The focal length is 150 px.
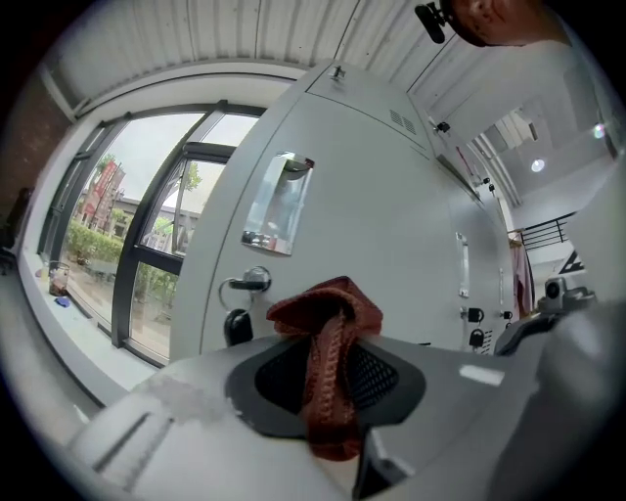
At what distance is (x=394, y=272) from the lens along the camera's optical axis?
14.2 cm

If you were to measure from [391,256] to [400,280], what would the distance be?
1.05 inches

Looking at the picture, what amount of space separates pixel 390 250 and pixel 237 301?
0.150 m

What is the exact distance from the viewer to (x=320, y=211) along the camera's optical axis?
133 millimetres

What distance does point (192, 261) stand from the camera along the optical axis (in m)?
0.096

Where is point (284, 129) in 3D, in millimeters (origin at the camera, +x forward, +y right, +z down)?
(143, -39, -149)

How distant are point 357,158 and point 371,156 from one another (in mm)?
26

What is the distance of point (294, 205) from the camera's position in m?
0.127

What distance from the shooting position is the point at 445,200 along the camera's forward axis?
205mm

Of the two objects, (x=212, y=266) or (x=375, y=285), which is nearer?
(x=212, y=266)

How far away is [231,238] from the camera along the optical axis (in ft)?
0.351

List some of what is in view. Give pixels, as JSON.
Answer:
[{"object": "lock", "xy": [251, 282]}, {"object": "reddish cloth", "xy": [329, 311]}]

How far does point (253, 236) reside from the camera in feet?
0.365

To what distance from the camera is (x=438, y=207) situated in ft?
0.628

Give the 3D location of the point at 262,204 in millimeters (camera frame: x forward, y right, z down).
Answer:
(118, -47, -43)

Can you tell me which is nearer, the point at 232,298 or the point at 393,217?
the point at 232,298

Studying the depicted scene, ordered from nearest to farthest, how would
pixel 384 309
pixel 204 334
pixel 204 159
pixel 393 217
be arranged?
pixel 204 334 → pixel 384 309 → pixel 393 217 → pixel 204 159

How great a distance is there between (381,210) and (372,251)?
2.04 inches
